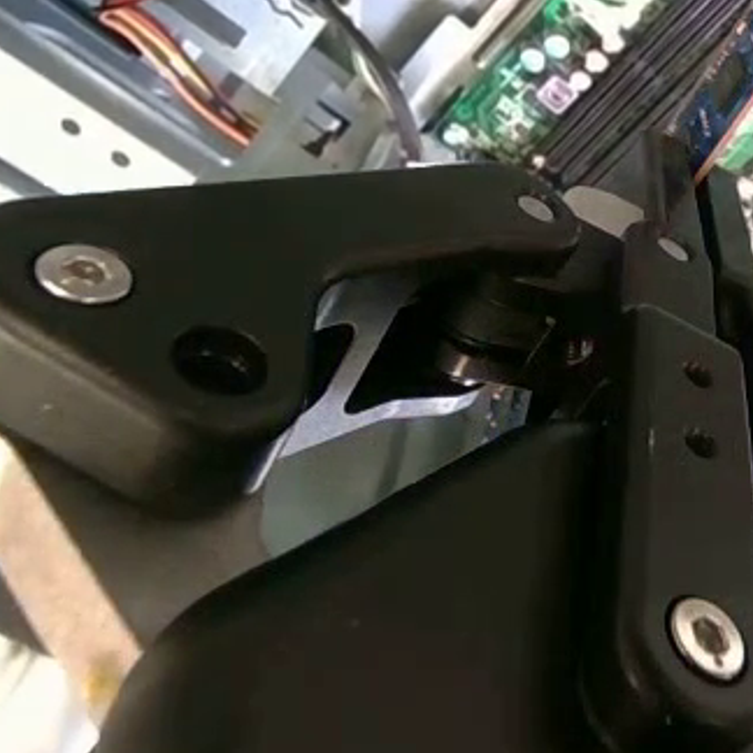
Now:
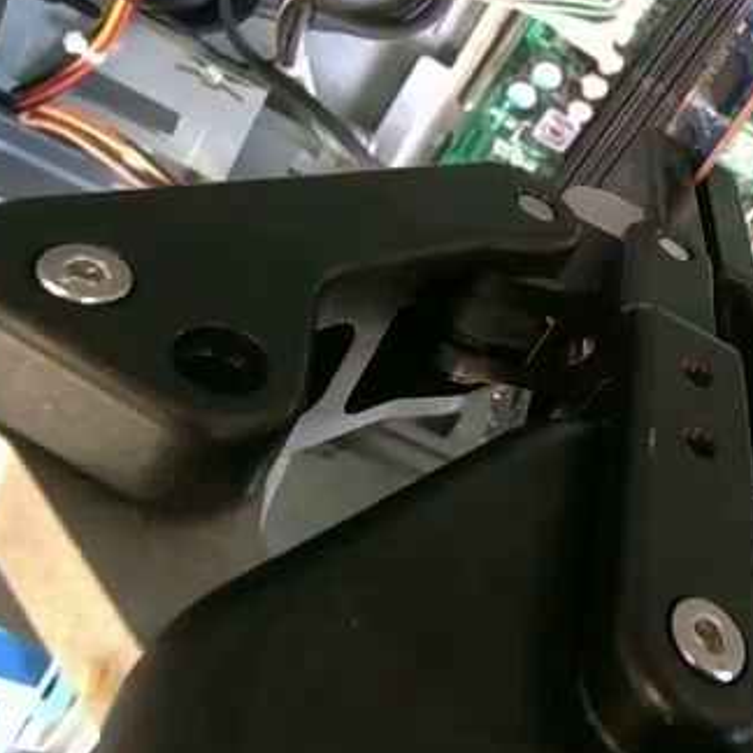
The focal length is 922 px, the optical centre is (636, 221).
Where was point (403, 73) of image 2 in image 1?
[428, 27]
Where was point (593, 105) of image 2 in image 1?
[592, 77]
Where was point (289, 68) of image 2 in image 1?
[344, 6]
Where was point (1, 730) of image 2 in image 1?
hidden
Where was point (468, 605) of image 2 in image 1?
on the gripper
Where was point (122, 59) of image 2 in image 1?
out of view
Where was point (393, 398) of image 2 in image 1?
on the gripper
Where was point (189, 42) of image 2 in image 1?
out of view
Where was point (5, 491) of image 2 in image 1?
on the gripper
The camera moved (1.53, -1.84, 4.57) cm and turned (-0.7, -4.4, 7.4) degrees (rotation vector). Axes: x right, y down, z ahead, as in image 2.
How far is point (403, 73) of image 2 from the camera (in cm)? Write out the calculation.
In image 1: (428, 27)
Lens distortion: small
Without the rotation = (428, 27) rotated by (0.7, 4.4, -7.4) degrees = (477, 42)
Disparity in x = 477 - 403 = 74 px
Pixels from centre = 477 - 636 = -159 px
Depth = (focal length * move right - pixels from centre * move ahead) / disparity = (922 * 1.53 - (-159) * 4.57) / 74 = (1410.66 - (-726.63)) / 74 = 2137.29 / 74 = 28.9 cm
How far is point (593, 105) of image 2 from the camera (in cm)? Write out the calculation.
In image 1: (592, 77)
Lens distortion: small
Without the rotation = (592, 77) rotated by (0.7, 4.4, -7.4) degrees = (644, 68)
Disparity in x = 644 - 593 = 51 px
Pixels from centre = 644 - 636 = 8 px
Depth = (focal length * move right - pixels from centre * move ahead) / disparity = (922 * 1.53 - 8 * 4.57) / 51 = (1410.66 - 36.56) / 51 = 1374.1 / 51 = 26.9 cm
